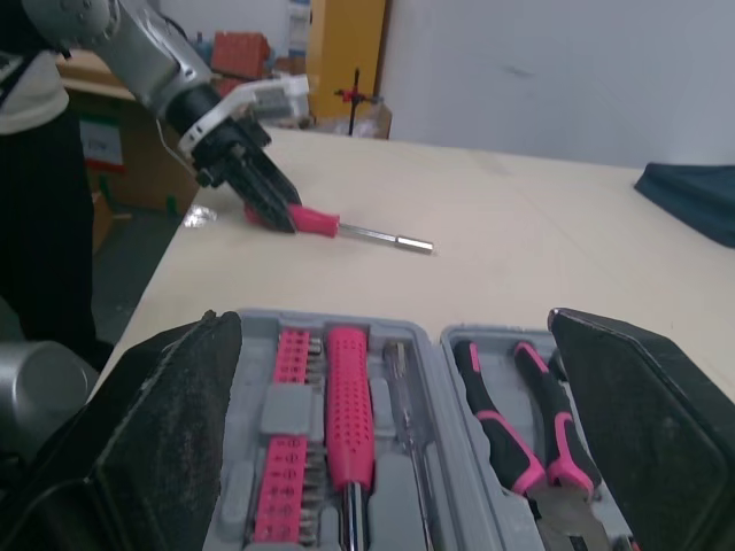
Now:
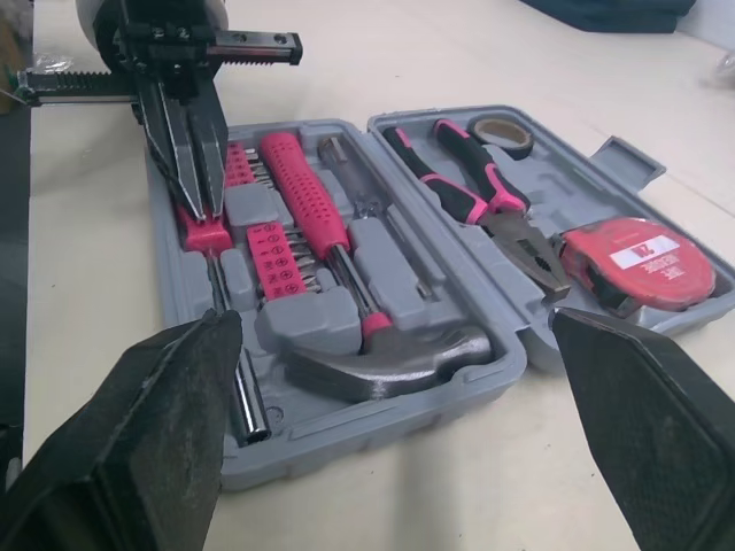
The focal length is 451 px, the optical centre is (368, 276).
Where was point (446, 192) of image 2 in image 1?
[500, 441]
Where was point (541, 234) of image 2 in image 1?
[603, 533]
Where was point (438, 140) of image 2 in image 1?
[515, 363]
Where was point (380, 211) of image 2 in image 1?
[420, 448]
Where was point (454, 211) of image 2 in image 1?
[502, 470]
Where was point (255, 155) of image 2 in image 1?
[318, 347]
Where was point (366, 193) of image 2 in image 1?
[413, 419]
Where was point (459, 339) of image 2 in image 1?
out of view
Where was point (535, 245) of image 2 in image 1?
[591, 547]
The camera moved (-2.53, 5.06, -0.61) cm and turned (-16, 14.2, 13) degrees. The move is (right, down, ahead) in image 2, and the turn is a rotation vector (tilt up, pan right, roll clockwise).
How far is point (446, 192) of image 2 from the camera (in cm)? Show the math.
Match in image 1: (500, 441)
Lens distortion: small
Corrected for the turn = (500, 441) rotated by (16, -14.2, -13) degrees = (398, 286)
Disparity in y = 286 - 192 = 94 px
Pixels from centre = 286 - 276 = 10 px
Depth = (focal length * move down - pixels from centre * move ahead) / disparity = (451 * 5.06 - 10 * (-0.61)) / 94 = (2282.06 - (-6.1)) / 94 = 2288.16 / 94 = 24.3 cm
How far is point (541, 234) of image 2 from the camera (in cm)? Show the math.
Match in image 1: (603, 533)
Lens distortion: small
Corrected for the turn = (603, 533) rotated by (16, -14.2, -13) degrees = (490, 335)
Disparity in y = 335 - 234 = 101 px
Pixels from centre = 335 - 276 = 59 px
Depth = (focal length * move down - pixels from centre * move ahead) / disparity = (451 * 5.06 - 59 * (-0.61)) / 101 = (2282.06 - (-35.99)) / 101 = 2318.05 / 101 = 23.0 cm
